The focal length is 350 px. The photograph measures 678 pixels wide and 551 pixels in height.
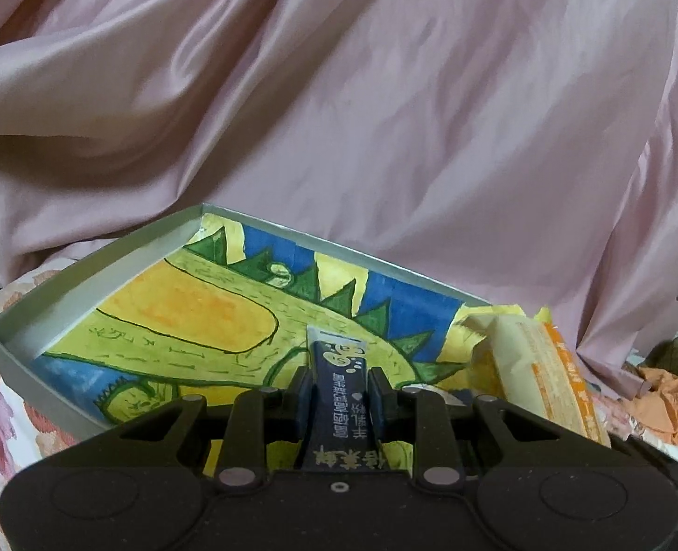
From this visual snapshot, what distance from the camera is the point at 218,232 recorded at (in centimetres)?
31.5

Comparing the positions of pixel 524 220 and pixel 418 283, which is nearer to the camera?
pixel 418 283

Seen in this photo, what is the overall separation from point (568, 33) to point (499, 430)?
1.333 ft

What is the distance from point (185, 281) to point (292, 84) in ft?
0.78

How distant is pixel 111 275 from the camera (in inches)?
7.89

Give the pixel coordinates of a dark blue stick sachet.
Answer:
(342, 381)

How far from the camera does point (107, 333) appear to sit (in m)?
0.17

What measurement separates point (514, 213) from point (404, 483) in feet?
1.27

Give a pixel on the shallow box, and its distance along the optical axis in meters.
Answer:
(89, 274), 0.178 meters

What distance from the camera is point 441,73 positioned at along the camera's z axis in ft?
1.06

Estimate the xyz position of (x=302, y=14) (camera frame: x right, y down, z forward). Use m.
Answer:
(-0.030, -0.216, 0.227)

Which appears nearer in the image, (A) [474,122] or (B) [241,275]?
(B) [241,275]

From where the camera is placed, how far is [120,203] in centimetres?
26.8

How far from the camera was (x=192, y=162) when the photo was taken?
284 millimetres

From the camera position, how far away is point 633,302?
0.40 metres

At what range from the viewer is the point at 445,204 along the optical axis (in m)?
0.36

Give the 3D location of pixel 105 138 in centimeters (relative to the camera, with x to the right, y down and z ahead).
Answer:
(-18.3, -11.0, 21.3)

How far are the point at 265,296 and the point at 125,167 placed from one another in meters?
0.18

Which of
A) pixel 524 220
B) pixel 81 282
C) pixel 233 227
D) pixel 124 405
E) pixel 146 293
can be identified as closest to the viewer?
pixel 124 405
